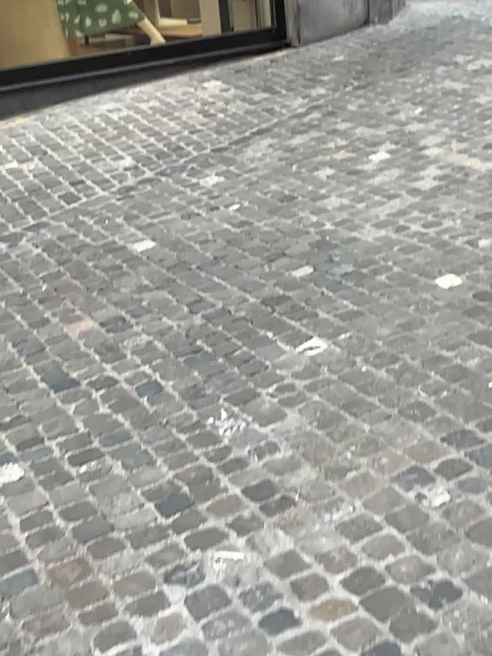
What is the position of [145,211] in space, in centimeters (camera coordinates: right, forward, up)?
(-45, 510, 52)

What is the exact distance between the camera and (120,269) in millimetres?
4463

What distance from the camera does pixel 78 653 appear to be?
227cm

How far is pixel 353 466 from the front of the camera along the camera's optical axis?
275 cm

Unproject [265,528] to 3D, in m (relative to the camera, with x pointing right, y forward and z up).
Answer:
(0.04, 2.57, -0.47)

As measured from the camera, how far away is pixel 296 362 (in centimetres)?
338

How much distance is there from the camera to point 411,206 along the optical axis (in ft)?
15.0

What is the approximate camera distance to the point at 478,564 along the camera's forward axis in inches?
89.5

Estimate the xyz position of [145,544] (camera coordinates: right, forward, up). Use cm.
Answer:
(-24, 261, -51)

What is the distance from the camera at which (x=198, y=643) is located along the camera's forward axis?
7.31 ft

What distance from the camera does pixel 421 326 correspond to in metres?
3.48

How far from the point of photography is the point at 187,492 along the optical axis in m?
2.79
